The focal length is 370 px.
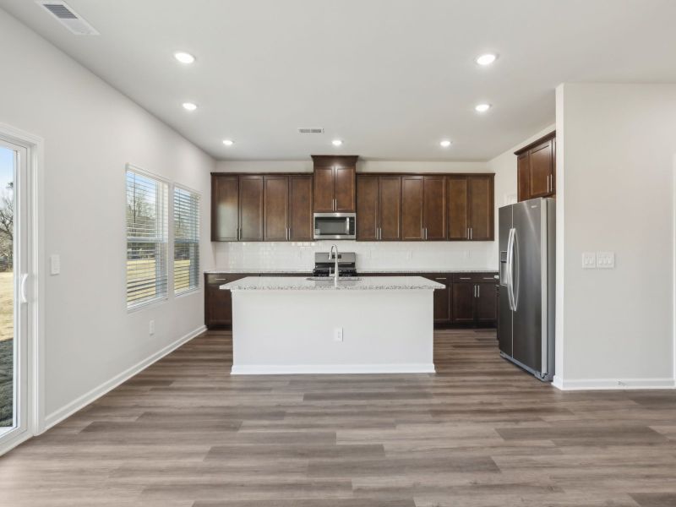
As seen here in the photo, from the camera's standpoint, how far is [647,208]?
127 inches

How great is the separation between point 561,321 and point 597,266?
572 millimetres

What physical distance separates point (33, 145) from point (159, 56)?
1050 millimetres

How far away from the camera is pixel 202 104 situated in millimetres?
3652

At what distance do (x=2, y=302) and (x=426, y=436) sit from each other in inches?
109

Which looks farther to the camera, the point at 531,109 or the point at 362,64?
the point at 531,109

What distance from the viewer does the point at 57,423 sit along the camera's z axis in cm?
260

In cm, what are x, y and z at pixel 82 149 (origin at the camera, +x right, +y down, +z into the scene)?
(-199, -81, 289)

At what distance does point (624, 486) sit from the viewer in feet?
6.29

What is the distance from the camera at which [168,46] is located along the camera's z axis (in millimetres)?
2600

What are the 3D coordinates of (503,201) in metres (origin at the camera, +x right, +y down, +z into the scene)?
(2.56, -0.80, 5.74)

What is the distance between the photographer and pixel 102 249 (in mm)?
3148

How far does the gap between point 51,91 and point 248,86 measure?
4.65ft

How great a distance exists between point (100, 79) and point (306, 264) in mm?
3765

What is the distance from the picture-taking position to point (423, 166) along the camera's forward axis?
610 cm

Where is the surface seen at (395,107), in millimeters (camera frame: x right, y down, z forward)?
(579, -1480, 3768)

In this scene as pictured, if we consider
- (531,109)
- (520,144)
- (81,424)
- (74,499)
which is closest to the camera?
(74,499)

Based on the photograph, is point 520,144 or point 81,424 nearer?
point 81,424

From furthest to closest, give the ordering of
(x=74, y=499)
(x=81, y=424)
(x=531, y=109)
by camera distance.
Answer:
(x=531, y=109)
(x=81, y=424)
(x=74, y=499)

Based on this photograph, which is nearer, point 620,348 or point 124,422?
point 124,422

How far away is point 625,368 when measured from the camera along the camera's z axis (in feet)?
10.6

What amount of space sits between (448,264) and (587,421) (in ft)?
12.2

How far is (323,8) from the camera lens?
218 centimetres
